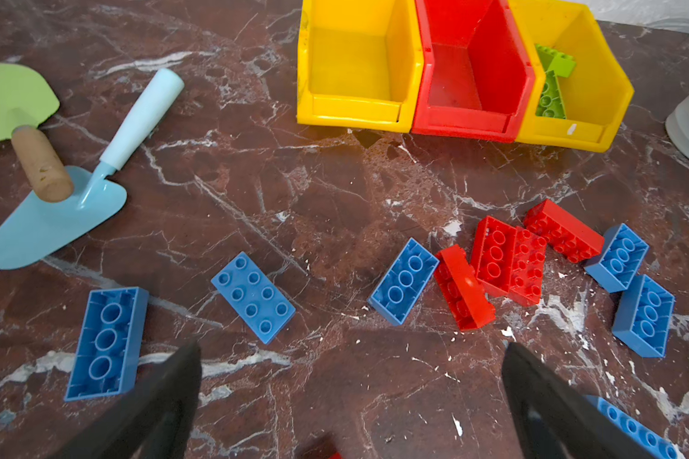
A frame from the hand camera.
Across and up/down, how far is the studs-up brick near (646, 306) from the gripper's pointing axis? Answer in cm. Move 28 cm right and 14 cm down.
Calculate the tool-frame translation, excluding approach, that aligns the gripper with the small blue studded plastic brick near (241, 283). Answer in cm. It's 9 cm left and 8 cm down.
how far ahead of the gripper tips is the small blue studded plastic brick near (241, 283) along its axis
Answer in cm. Roughly 12 cm.
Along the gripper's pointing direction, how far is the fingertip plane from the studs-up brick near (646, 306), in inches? Something like 6 in.
